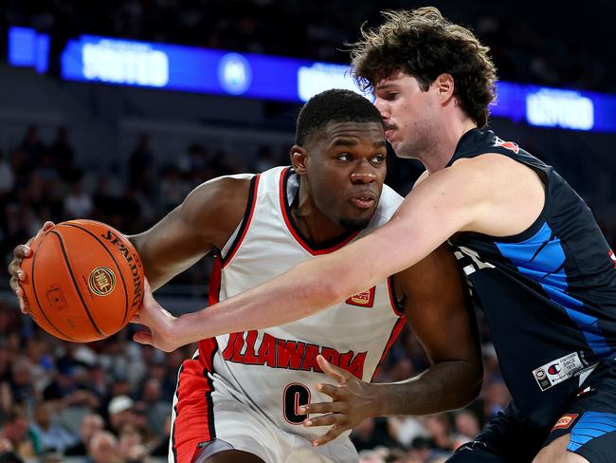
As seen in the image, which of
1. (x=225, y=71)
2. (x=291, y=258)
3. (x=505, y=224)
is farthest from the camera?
(x=225, y=71)

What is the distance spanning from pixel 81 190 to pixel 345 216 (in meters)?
9.15

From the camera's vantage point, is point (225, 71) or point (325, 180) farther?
point (225, 71)

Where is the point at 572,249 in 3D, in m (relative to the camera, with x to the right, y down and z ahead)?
(0.86, 0.06, 2.90)

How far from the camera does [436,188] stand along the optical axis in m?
2.71

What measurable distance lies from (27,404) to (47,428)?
46 centimetres

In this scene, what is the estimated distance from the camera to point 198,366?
3643 mm

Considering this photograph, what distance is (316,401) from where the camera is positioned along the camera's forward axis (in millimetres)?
3422

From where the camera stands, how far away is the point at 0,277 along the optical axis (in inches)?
412

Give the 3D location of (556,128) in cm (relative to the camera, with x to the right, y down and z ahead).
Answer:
(441, -182, 1580)

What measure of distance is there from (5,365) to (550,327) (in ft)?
20.6

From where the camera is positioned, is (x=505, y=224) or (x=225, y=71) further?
(x=225, y=71)

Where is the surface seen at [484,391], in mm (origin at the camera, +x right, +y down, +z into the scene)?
(2034, 1838, 10258)

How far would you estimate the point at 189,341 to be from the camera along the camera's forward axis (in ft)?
9.07

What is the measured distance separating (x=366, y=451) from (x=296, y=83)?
282 inches

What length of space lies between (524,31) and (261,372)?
17140 millimetres

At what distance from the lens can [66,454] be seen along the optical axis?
686cm

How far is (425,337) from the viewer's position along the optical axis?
329 cm

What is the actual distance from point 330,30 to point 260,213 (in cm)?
1324

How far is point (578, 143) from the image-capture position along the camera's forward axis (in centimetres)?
1933

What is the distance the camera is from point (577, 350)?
9.51 ft

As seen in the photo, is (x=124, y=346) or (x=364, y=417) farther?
(x=124, y=346)

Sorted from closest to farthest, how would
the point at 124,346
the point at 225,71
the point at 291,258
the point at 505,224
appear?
the point at 505,224
the point at 291,258
the point at 124,346
the point at 225,71
